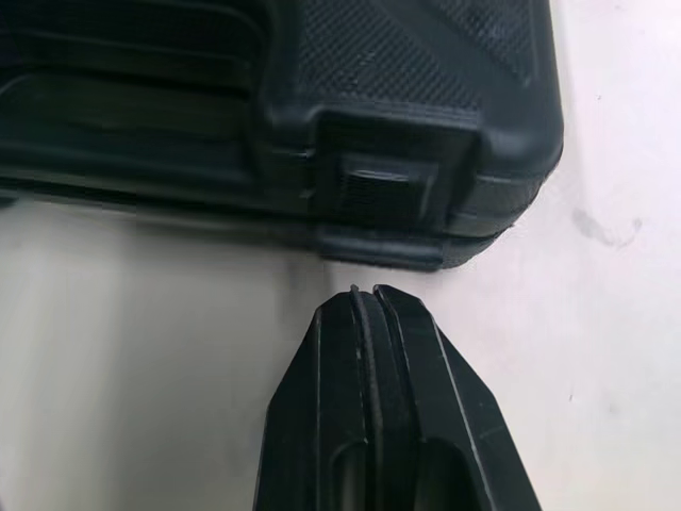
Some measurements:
Between the latch at column 378, row 181 and the point at column 518, row 331, the one that lies farther from the camera is the point at column 518, row 331.
The segment joining the point at column 35, row 343 and the latch at column 378, row 181 has a length of 4.1 inches.
The point at column 410, row 127 has a depth from the camera of 2.9 inches.
Comparing how far the point at column 284, row 145 and the point at column 612, row 353 are from the camera, the farther is the point at column 612, row 353.
From where the picture was taken, the point at column 553, row 223 is about 5.2 inches away.
The camera is separated from the point at column 38, row 334 by 4.5 inches.
